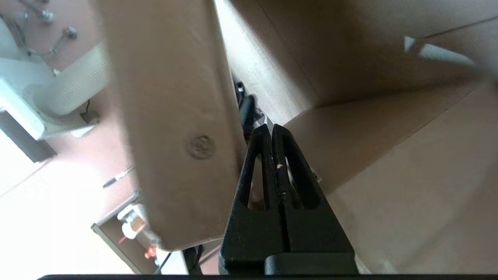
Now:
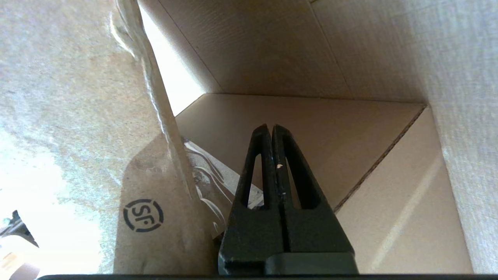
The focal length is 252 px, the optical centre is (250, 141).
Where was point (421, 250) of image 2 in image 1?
out of view
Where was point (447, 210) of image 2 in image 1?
out of view
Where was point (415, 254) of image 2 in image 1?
out of view
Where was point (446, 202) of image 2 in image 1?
out of view
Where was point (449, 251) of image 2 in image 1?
out of view
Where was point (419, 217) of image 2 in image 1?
out of view
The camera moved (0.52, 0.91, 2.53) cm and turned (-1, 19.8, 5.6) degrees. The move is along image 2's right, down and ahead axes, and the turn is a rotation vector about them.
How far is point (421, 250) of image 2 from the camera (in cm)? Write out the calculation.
In image 1: out of view, so can't triangulate
Estimated depth ~ 14.2 cm
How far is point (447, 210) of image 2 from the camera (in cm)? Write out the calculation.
In image 1: out of view, so can't triangulate
Estimated depth ~ 15.8 cm
